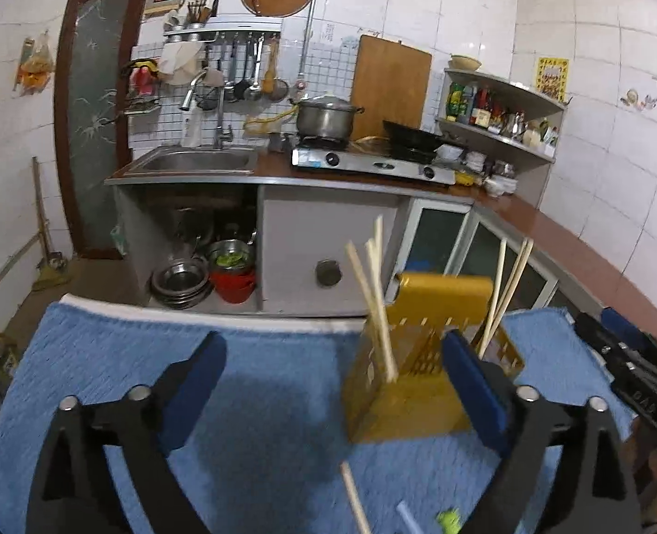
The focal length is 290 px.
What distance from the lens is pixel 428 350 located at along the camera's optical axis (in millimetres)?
284

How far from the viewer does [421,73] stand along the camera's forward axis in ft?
4.181

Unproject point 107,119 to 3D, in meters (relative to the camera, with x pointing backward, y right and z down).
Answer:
(-1.105, -1.267, -0.823)

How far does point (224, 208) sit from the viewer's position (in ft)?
3.510

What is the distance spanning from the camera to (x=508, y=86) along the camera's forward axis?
1.067 m

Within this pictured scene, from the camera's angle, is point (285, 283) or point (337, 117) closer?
point (337, 117)

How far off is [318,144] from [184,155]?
61.0cm

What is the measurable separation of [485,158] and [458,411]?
5.499 ft

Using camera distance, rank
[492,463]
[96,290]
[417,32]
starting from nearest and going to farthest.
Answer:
[492,463], [417,32], [96,290]

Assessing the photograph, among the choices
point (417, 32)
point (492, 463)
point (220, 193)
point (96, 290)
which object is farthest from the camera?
point (96, 290)

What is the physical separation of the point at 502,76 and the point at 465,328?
1963mm

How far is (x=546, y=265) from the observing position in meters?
0.759

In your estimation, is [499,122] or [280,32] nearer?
[280,32]

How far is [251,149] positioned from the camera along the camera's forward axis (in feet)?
4.222

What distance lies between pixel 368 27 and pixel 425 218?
107.9 centimetres

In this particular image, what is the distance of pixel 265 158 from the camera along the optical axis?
1.167 m

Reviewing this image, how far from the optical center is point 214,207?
3.435ft

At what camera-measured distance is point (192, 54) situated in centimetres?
93.9

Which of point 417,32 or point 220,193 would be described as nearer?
point 220,193

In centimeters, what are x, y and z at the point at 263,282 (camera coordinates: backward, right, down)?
(-126.0, -28.9, 7.0)

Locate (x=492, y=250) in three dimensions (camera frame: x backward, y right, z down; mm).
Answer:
(-1051, 682, -64)

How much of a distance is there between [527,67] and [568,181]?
32.30 inches

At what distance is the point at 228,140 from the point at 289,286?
77.5cm
